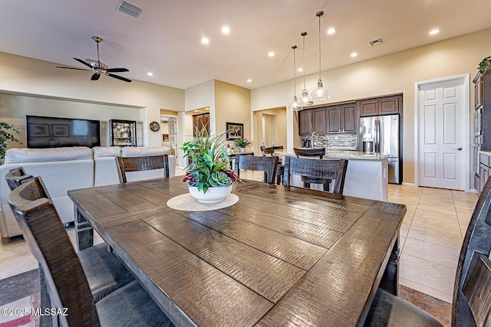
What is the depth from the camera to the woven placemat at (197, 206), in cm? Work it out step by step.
Edges: (166, 202), (237, 202)
Real size parallel to the image plane: about 39.3 cm
Size in the image = 237 - 166 = 71 px
Focal length: about 220 px
Depth = focal length * real size / size in the image = 220 * 39.3 / 71 = 121.8 cm
